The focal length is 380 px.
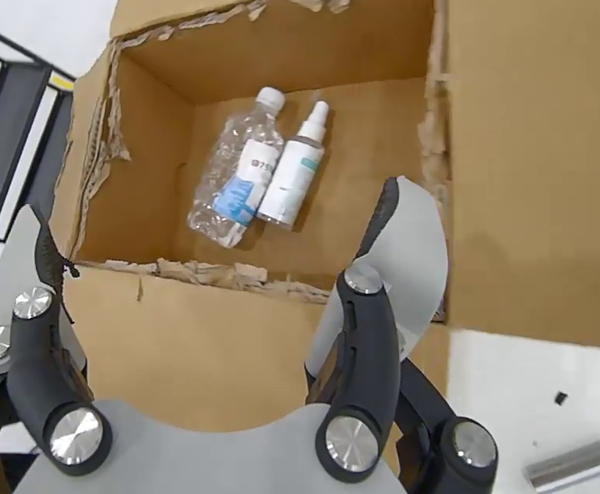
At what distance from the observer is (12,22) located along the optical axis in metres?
1.855

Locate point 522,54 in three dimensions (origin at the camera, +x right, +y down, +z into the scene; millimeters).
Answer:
(121, -104, 212)

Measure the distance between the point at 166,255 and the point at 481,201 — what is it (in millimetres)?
347

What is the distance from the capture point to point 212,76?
394mm

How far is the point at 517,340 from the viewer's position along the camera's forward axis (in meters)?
0.350

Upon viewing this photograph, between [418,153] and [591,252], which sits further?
[418,153]

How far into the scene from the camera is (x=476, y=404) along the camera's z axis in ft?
1.166

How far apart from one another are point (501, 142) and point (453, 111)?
1.24 inches

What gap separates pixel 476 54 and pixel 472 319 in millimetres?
149

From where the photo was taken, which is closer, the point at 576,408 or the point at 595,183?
the point at 595,183

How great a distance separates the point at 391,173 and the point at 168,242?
0.265 metres

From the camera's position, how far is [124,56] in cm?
34.7

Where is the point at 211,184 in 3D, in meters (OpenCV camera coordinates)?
(-0.104, -0.064, 0.402)

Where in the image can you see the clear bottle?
(237,174)

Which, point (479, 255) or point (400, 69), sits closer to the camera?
point (479, 255)

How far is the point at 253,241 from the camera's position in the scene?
42.6 centimetres

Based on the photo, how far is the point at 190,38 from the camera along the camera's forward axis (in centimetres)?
32.6

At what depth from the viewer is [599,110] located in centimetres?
19.7
